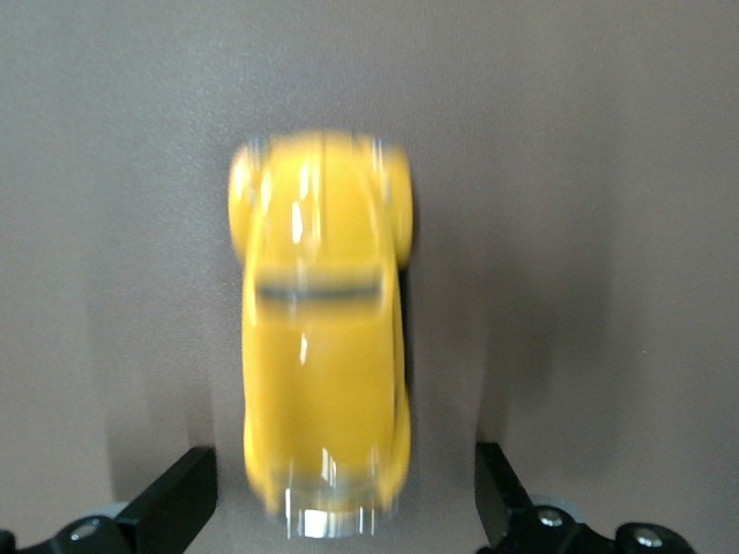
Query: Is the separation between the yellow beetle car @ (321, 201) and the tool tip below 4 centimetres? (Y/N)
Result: N
